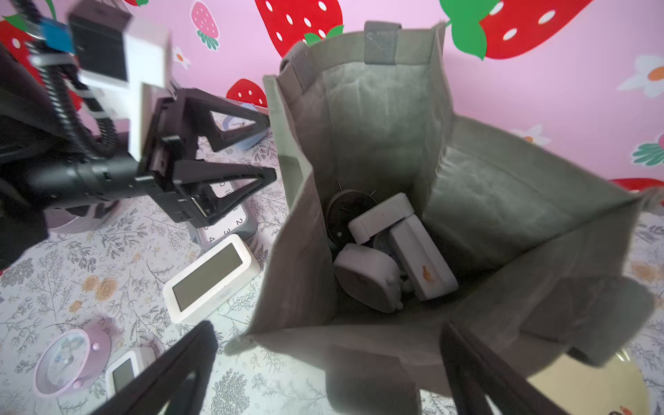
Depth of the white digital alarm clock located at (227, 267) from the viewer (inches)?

14.9 inches

